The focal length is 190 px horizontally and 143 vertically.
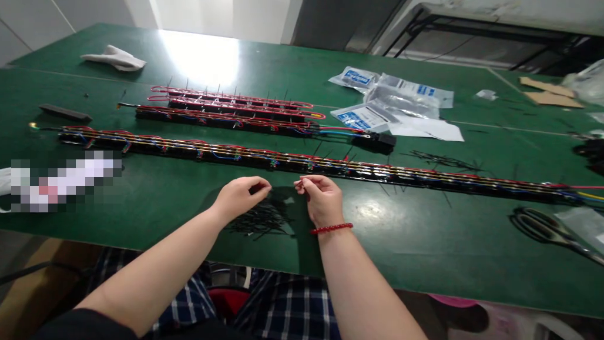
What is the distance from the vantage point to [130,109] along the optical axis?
1.411 ft

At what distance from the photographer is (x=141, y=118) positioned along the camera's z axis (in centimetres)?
42.8

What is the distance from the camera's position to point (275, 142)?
1.674ft

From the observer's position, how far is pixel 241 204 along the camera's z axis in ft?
1.068

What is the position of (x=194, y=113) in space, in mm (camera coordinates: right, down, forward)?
(-292, -207, 453)

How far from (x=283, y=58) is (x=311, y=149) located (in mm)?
690

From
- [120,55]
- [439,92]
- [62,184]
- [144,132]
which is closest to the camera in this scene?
[62,184]

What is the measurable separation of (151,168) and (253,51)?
868 millimetres

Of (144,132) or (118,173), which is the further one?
(144,132)

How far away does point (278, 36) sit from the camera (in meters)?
2.341

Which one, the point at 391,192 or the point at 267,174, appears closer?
the point at 267,174

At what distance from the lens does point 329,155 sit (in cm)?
52.9

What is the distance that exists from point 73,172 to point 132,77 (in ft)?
1.784

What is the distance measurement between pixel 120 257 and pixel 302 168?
1.511 ft

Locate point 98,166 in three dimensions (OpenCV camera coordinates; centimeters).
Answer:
(-44.2, -0.3, 31.6)

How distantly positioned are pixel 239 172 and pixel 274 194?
10.7cm

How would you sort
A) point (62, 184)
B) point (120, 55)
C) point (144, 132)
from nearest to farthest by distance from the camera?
point (62, 184)
point (144, 132)
point (120, 55)

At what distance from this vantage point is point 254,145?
484 mm

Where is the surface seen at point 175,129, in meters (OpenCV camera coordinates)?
(-0.346, -0.147, 0.442)

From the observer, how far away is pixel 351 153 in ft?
1.880

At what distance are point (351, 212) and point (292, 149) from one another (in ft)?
0.753

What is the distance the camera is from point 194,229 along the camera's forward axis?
0.266 meters

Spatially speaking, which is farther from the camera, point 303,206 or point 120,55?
point 120,55
